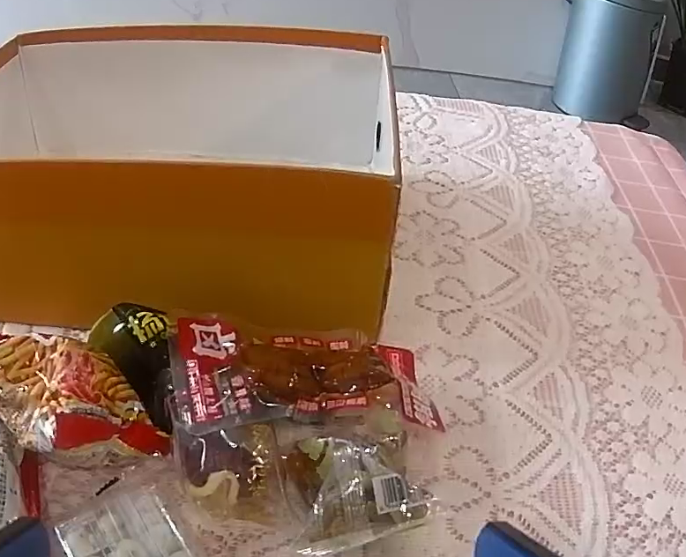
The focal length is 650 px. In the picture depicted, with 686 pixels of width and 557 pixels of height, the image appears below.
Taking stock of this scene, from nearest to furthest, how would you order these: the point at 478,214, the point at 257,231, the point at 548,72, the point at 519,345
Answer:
the point at 257,231
the point at 519,345
the point at 478,214
the point at 548,72

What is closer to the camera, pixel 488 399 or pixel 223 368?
pixel 223 368

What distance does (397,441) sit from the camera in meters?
0.299

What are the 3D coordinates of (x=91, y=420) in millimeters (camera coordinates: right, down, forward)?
(-105, 58, 258)

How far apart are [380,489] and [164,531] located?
0.094 meters

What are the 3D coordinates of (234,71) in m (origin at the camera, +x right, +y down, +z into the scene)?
(-0.078, -0.158, 0.479)

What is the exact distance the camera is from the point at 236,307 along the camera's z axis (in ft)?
1.157

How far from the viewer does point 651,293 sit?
449mm

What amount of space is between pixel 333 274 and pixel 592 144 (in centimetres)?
40.7

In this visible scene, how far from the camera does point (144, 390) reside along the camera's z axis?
322 mm

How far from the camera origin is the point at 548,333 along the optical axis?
40.1cm

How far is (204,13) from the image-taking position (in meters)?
1.672

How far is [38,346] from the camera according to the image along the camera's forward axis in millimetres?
285

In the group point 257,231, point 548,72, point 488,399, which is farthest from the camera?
point 548,72

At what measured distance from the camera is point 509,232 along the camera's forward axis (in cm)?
48.5

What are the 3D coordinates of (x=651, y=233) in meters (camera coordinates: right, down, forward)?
(0.258, -0.044, 0.512)

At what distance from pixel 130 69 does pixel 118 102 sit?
0.032m

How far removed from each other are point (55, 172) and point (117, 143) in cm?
23.1

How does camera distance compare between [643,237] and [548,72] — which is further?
[548,72]

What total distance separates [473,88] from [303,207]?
1534 millimetres

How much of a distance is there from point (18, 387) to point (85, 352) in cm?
3.6

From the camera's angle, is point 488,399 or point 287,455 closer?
point 287,455

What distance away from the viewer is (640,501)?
31.1cm
